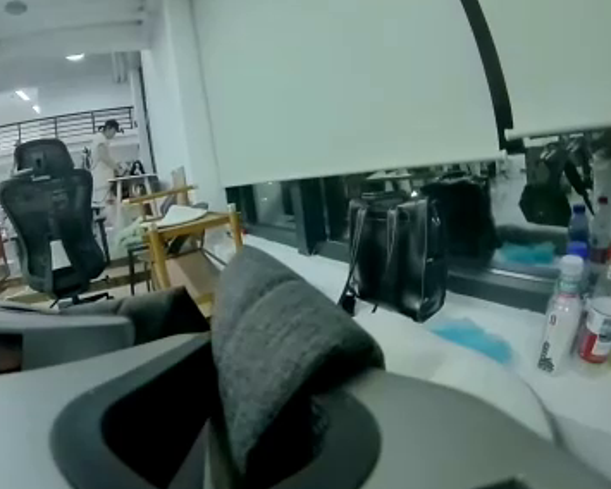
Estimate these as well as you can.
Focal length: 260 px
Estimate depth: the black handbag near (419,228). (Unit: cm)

Around 62.4 cm

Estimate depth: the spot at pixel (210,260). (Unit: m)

Around 1.143 m

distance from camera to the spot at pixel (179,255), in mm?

Around 1256 mm

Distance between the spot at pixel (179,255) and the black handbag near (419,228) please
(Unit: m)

Around 1.117 m

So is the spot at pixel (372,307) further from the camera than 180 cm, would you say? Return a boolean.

False

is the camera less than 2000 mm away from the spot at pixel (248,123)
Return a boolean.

True

